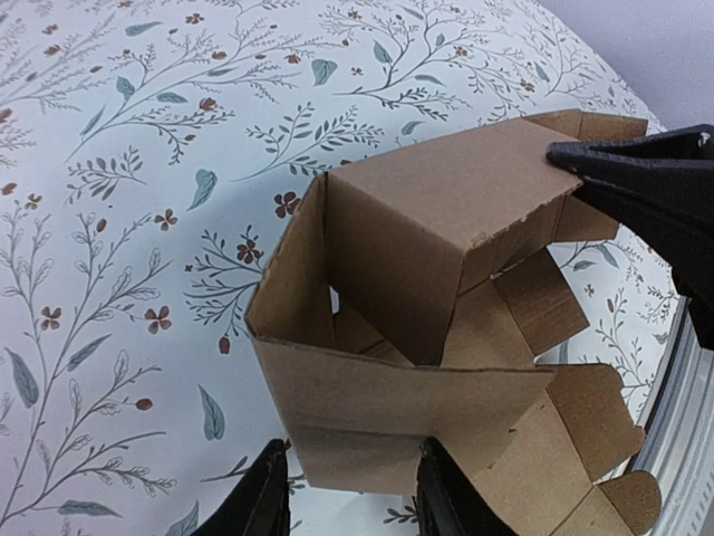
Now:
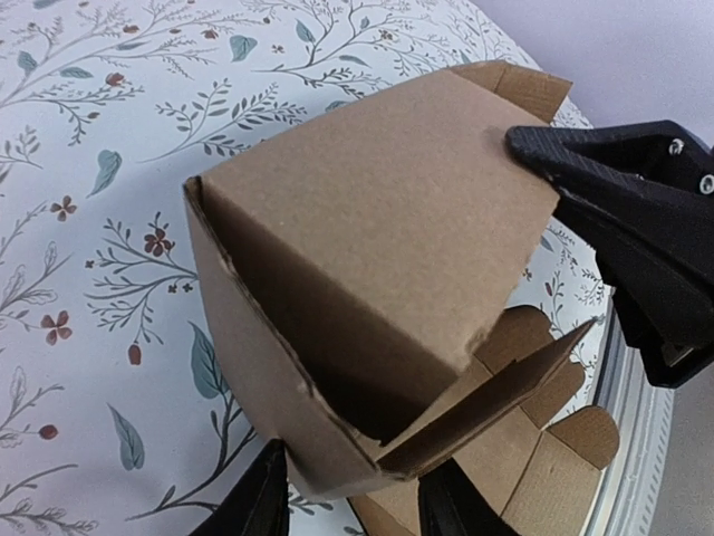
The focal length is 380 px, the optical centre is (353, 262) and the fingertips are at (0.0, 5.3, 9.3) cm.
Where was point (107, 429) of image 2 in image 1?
[195, 405]
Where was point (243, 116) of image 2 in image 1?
[325, 138]
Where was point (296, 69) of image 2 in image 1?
[374, 91]
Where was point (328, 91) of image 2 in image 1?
[404, 111]
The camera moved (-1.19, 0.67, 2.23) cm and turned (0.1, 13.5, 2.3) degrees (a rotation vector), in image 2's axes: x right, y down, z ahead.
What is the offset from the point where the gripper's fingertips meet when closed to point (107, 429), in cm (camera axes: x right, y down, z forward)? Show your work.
Same point in image 1: (195, 405)
Lens distortion: too large to triangulate
Estimated depth ≈ 11.5 cm
Right of the camera ≈ -9.4 cm
Down from the camera ≈ 6.4 cm
From the fingertips = (right, down, depth) - fingertips = (-9.4, 6.4, 11.5) - (0.0, 5.3, 9.3) = (-9.4, 1.1, 2.2) cm
Between the fingers? no
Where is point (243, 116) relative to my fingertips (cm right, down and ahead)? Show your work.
Same point in image 1: (325, 138)
Lens distortion: too large to triangulate
Estimated depth ≈ 20.0 cm
Right of the camera ≈ -6.3 cm
Down from the camera ≈ -8.3 cm
From the fingertips = (right, down, depth) - fingertips = (-6.3, -8.3, 20.0) - (0.0, 5.3, 9.3) = (-6.3, -13.6, 10.7) cm
Between the fingers? no
